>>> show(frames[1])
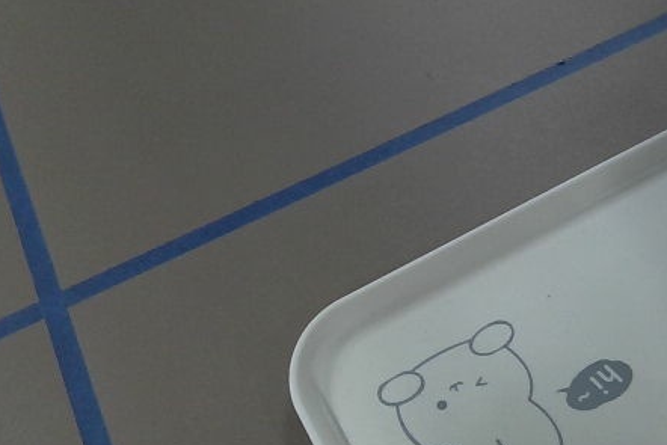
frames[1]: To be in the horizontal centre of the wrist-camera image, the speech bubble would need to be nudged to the left.
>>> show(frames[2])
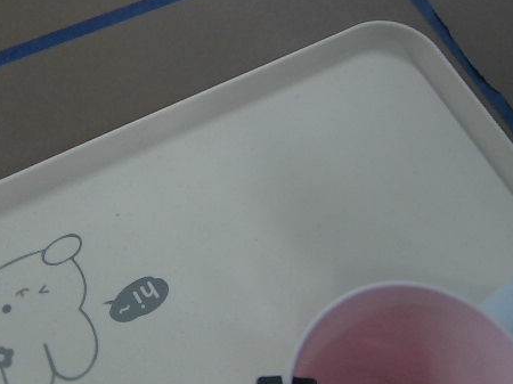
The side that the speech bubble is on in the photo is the left.
